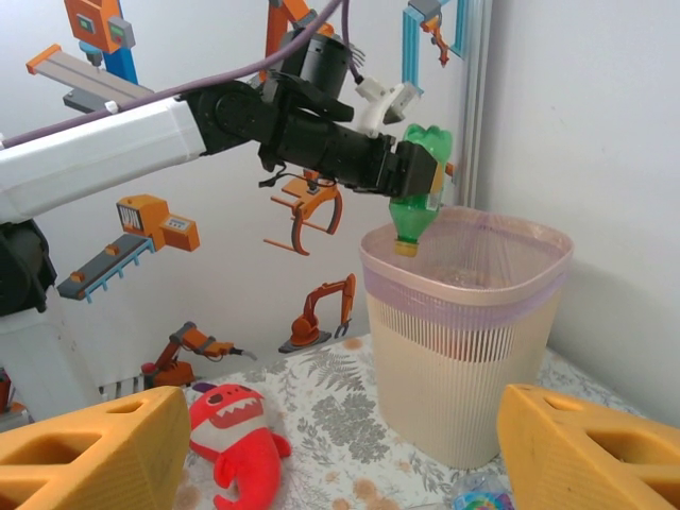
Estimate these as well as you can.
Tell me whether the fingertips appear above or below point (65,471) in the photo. In the photo, the fingertips are above point (65,471).
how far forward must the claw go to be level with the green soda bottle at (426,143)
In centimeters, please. Close to 43.4 cm.
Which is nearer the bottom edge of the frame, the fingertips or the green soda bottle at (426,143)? The fingertips are closer to the bottom edge than the green soda bottle at (426,143).
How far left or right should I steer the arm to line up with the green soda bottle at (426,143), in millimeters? 101 mm to the right, more or less.
